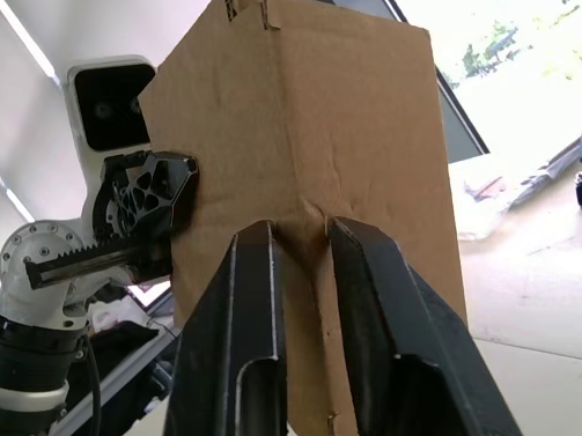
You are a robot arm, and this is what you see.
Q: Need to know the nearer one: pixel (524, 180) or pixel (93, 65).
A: Pixel (93, 65)
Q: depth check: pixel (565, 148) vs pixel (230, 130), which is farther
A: Pixel (565, 148)
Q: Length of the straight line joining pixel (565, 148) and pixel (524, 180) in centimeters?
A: 5.2 cm
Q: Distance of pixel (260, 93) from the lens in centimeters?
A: 10.2 cm
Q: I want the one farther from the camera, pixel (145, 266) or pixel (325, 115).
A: Pixel (145, 266)
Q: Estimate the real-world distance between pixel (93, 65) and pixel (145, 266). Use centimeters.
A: 10.0 cm
